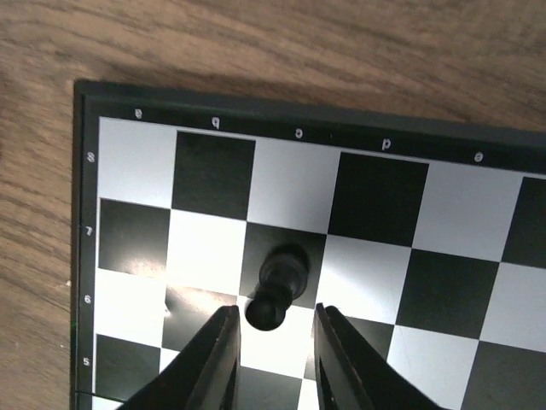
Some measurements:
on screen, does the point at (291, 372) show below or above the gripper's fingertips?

below

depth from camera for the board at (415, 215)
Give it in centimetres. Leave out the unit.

12.1

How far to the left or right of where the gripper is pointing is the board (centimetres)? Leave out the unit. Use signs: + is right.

+5.1

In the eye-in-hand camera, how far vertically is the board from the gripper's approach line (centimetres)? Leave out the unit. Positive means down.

-1.7

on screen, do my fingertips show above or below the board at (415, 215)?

below

